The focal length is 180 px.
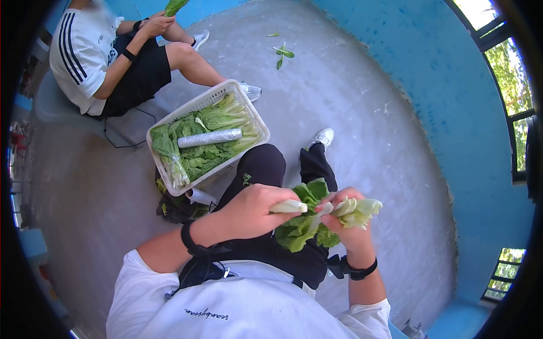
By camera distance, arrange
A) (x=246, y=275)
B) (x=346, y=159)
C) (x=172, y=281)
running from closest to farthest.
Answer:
1. (x=172, y=281)
2. (x=246, y=275)
3. (x=346, y=159)

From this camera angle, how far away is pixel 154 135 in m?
0.679

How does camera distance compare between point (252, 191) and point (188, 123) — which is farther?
point (188, 123)

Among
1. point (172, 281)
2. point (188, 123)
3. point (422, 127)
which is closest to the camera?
point (172, 281)

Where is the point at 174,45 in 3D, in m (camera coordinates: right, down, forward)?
(-0.385, -0.447, 0.482)

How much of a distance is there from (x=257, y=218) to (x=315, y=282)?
0.388 metres

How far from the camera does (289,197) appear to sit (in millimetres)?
265

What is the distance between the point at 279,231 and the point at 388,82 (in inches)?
66.56

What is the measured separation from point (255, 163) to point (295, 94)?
2.605 feet

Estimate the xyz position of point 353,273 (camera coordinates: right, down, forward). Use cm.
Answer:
(16.3, 23.0, 27.5)

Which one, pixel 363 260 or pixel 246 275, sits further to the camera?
pixel 246 275

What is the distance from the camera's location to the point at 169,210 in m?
0.852

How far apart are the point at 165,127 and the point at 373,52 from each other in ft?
5.978

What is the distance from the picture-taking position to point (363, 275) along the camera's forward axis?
0.268 metres

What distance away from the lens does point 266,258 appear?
0.411 meters

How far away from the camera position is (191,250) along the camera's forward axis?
0.815 feet

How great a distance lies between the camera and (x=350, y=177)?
3.617ft

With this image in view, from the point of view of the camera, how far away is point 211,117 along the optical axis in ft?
2.580

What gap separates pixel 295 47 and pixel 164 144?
115.2cm

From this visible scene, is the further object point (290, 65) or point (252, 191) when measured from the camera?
point (290, 65)

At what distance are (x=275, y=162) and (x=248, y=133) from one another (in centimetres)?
34.8

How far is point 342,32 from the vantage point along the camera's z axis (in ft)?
4.124

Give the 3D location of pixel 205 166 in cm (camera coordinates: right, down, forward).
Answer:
(-31.0, 2.5, 74.5)
